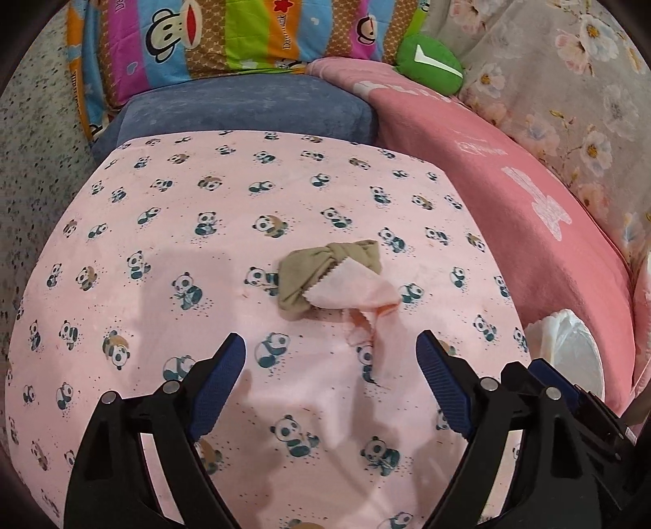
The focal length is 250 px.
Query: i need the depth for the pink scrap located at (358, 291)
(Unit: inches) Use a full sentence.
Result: In camera coordinates, the pink scrap located at (358, 291) has a depth of 7.6 inches.
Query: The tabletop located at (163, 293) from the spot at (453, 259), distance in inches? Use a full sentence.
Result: In the real scene, the tabletop located at (163, 293) and the spot at (453, 259) are separated by 12.9 inches, point to point.
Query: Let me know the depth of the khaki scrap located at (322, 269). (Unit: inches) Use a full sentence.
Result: The range from the camera to the khaki scrap located at (322, 269) is 8.1 inches.
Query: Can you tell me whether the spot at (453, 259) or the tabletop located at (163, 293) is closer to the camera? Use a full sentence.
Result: Of the two, the spot at (453, 259) and the tabletop located at (163, 293), the one nearest the camera is the tabletop located at (163, 293).
